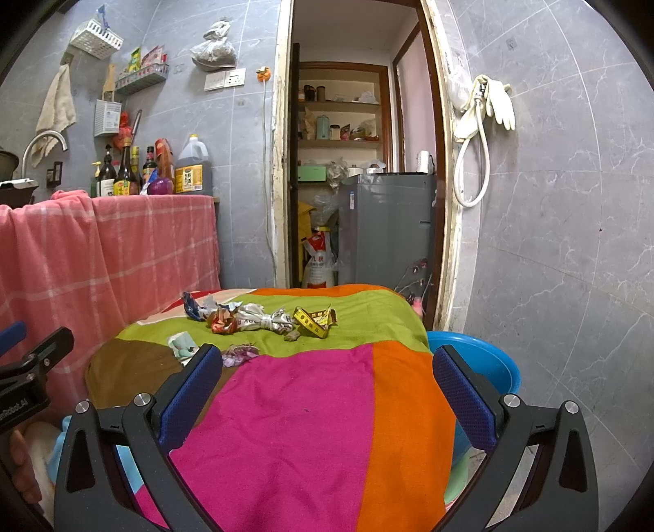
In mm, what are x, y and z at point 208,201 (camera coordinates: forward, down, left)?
(736, -231, 379)

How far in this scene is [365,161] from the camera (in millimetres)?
2094

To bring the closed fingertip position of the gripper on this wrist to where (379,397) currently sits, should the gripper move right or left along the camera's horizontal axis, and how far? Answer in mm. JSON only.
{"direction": "right", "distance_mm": 56}

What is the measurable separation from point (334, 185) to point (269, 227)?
3.951 feet

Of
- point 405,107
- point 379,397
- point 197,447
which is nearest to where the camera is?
point 197,447

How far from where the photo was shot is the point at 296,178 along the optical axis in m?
1.767

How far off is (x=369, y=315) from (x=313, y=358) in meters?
0.140

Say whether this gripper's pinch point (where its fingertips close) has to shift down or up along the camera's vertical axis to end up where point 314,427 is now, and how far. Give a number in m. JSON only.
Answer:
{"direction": "down", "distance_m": 0.107}

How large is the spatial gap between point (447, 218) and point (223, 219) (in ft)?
2.959

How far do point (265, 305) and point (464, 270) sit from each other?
0.880 meters

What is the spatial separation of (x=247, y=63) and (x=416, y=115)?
126.3cm

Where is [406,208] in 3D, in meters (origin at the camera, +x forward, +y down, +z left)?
(1.274, -0.345, -0.444)

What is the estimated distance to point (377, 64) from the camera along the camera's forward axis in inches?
67.26

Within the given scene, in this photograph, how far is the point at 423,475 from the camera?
0.147m

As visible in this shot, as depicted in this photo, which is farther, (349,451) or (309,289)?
(309,289)

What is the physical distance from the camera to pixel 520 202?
645 millimetres

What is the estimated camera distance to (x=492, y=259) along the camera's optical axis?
0.840 m

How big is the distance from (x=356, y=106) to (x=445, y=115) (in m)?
1.360

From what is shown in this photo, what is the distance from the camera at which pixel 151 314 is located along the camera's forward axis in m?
0.443

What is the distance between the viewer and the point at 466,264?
967 mm

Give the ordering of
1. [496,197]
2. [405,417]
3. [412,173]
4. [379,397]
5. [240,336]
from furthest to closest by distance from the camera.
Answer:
[412,173], [496,197], [240,336], [379,397], [405,417]

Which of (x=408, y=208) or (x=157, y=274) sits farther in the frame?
(x=408, y=208)

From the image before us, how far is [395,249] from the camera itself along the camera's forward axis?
4.346 feet

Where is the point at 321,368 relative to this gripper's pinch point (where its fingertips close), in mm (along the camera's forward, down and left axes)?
(150, 75, 5)

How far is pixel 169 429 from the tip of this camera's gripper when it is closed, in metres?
0.090

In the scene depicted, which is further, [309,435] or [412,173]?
[412,173]

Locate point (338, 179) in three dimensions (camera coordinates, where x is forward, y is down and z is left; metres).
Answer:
(1.936, -0.750, -0.115)
